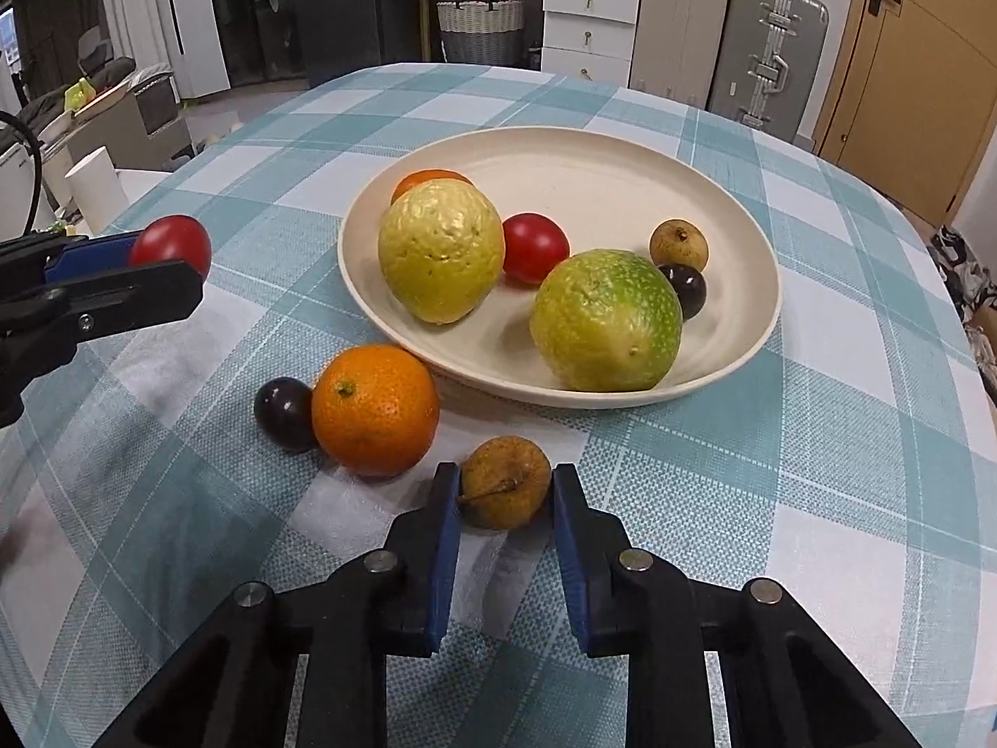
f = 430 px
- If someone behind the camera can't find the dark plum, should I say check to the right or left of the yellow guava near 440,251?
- left
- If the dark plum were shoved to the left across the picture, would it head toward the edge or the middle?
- the edge
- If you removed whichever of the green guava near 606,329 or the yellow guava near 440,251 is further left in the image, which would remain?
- the green guava
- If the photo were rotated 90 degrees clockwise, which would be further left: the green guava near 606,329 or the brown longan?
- the brown longan
